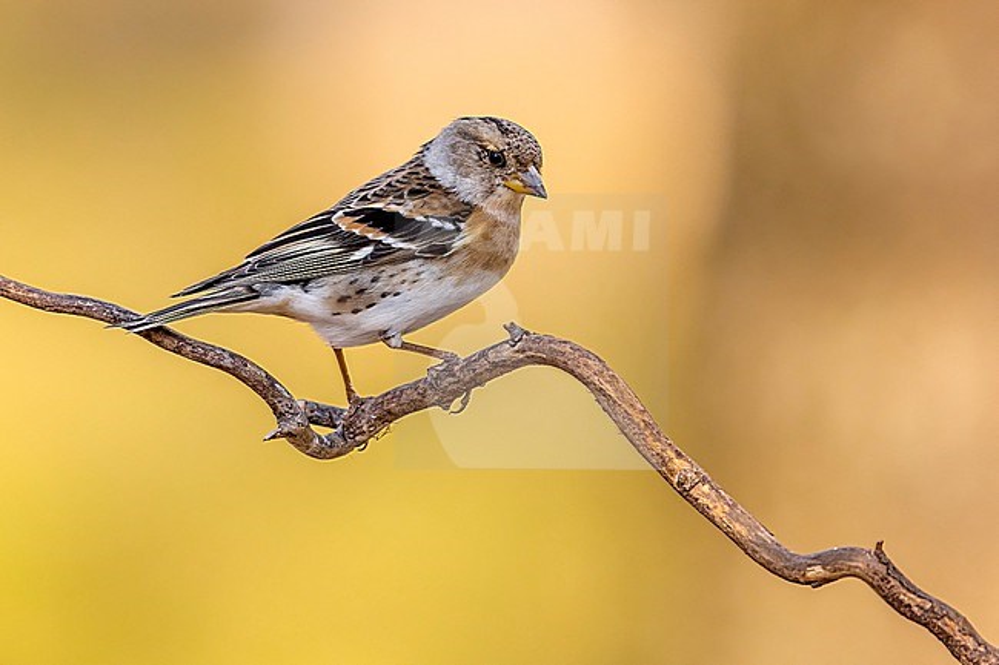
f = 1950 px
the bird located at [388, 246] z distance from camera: 22.2 in
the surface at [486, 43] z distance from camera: 26.3 in
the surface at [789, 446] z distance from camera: 29.2 in
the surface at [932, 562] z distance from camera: 29.0 in
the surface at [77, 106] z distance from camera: 26.9 in
